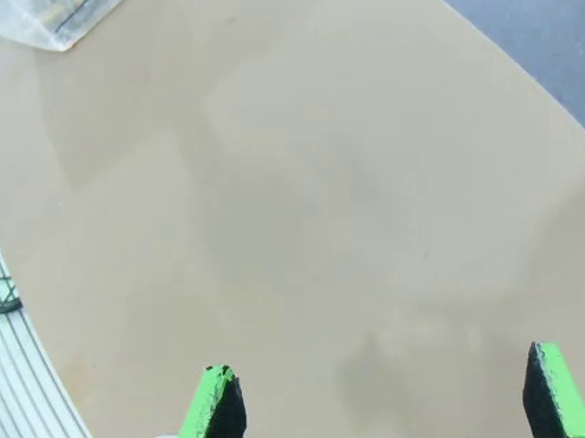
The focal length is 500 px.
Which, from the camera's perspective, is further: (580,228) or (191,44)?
(191,44)

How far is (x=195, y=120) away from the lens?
0.55m

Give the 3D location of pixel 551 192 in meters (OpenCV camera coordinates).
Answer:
(0.250, -0.028, 0.443)

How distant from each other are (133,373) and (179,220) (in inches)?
6.60

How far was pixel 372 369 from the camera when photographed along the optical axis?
43.9cm

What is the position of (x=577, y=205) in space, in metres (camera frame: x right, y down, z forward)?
(0.276, -0.017, 0.434)

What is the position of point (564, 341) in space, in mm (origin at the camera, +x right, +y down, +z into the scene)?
(250, 111, 405)

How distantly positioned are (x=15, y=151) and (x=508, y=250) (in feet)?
1.99

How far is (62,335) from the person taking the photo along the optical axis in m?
0.52

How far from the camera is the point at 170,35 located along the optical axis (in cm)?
59.2

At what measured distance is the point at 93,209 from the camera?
0.55 meters

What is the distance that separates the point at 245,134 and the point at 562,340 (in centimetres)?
38.0

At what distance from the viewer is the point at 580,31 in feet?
4.57

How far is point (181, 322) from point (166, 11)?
394 mm

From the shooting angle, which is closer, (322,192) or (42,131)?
(322,192)

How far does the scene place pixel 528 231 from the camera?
0.44 m

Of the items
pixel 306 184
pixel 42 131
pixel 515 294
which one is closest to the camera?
pixel 515 294

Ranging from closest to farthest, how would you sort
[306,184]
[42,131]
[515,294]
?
1. [515,294]
2. [306,184]
3. [42,131]

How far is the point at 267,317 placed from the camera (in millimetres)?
473

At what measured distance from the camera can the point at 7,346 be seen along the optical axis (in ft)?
2.23

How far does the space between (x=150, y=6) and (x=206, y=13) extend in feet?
0.30

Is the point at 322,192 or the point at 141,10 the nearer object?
the point at 322,192

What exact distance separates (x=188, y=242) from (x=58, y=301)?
17.6cm
